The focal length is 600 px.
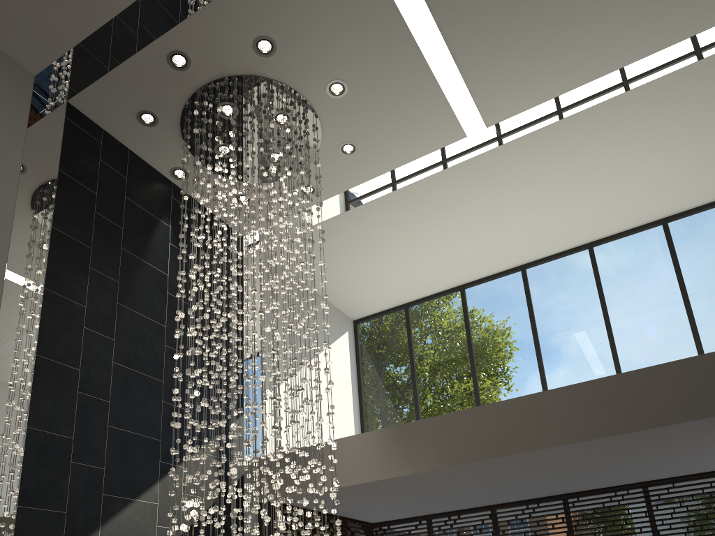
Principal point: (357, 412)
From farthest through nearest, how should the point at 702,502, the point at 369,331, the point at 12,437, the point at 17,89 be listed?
the point at 369,331
the point at 702,502
the point at 17,89
the point at 12,437

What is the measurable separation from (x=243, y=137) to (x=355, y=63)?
4.25 ft

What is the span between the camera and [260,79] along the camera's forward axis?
5.10 m

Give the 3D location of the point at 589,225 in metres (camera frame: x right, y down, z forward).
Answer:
(2.84, -2.29, 7.37)

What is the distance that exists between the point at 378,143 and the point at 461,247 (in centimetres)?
214

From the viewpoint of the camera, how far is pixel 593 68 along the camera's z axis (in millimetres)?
5224

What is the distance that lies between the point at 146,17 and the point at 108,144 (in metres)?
1.31

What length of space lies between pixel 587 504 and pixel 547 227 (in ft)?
11.0

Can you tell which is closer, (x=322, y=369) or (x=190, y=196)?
(x=190, y=196)

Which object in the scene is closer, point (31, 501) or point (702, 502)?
point (31, 501)

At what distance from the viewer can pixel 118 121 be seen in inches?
214

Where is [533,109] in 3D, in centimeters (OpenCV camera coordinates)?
(164, -282, 561)

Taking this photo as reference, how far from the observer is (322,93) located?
529 centimetres

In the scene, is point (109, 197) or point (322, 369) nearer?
point (109, 197)

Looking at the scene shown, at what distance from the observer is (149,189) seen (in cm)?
586

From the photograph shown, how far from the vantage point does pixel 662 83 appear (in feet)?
17.8

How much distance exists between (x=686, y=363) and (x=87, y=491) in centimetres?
467

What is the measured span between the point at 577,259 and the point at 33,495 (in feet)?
22.1

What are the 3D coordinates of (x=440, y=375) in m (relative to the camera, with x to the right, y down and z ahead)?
(1.14, -0.52, 8.32)

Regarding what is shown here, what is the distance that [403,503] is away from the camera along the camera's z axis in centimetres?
693

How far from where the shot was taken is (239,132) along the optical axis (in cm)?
563

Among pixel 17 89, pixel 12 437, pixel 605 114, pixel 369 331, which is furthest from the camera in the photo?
pixel 369 331

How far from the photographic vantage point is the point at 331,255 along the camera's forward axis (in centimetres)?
760
